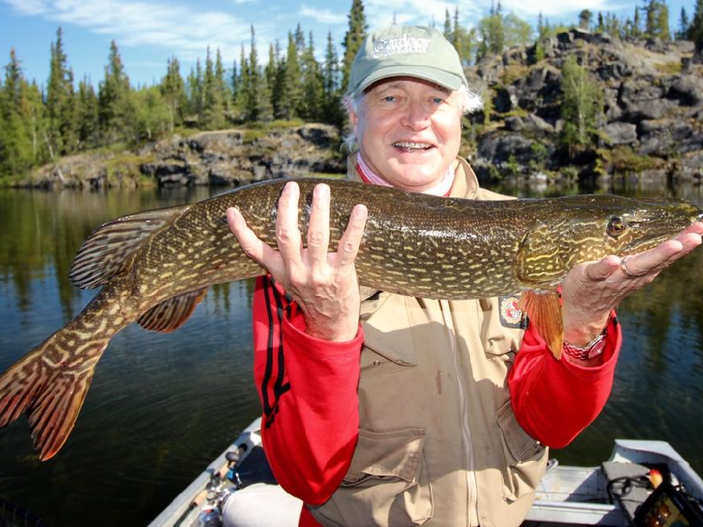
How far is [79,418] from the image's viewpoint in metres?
7.27

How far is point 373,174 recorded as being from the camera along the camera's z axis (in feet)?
8.97

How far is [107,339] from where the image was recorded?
2484mm

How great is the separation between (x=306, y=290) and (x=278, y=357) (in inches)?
12.8

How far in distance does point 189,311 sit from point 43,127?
273 ft

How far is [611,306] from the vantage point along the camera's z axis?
2.16 metres

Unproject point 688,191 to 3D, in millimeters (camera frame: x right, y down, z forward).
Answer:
(22822, -4895, 38526)

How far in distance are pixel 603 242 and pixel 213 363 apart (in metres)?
7.23

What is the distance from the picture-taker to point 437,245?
8.15ft

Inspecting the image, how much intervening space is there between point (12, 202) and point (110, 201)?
21.5 feet

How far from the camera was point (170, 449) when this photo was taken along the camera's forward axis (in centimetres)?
675

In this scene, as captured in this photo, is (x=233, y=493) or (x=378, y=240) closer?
(x=378, y=240)

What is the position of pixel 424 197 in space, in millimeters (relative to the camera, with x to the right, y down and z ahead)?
(324, -297, 2516)

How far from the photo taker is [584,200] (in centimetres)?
262

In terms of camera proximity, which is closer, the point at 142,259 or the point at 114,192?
the point at 142,259

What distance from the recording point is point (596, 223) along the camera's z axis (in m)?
2.53

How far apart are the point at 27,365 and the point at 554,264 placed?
233 cm

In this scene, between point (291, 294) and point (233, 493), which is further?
point (233, 493)

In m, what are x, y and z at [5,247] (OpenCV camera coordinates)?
(-11.67, -0.54, 18.66)

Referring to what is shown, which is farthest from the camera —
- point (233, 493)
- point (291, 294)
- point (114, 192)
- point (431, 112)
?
point (114, 192)

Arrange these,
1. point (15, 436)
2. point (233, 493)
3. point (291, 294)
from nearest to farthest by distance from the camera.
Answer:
point (291, 294), point (233, 493), point (15, 436)

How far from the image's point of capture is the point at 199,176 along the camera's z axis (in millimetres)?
63748

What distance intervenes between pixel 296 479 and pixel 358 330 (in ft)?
1.95
